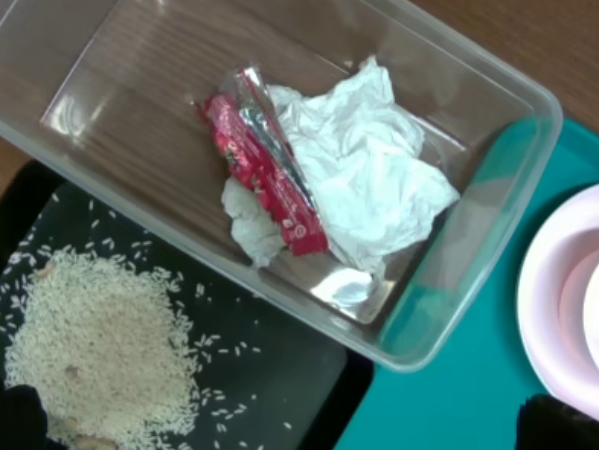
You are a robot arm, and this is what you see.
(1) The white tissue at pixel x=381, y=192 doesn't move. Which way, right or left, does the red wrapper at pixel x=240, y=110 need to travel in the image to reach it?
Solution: right
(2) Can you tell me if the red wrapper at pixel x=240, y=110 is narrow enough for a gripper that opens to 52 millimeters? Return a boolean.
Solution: true
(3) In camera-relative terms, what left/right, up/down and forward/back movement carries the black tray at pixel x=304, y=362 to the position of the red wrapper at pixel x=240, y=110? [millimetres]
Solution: left 43 millimeters; up 174 millimeters; back 41 millimeters
